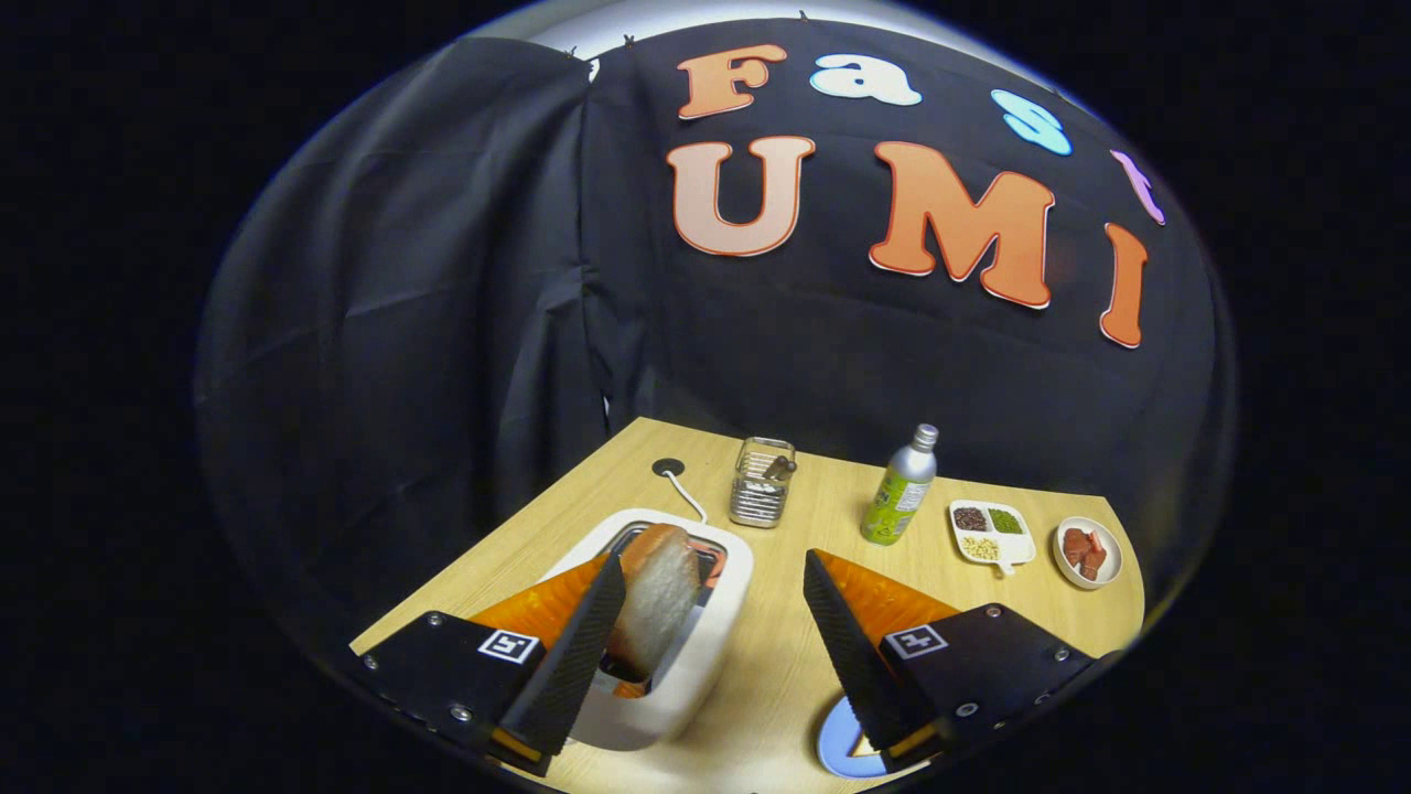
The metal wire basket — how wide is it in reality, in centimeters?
About 7.1 centimeters
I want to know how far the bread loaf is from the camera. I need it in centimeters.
About 16.1 centimeters
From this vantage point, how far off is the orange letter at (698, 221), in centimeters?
About 67.4 centimeters
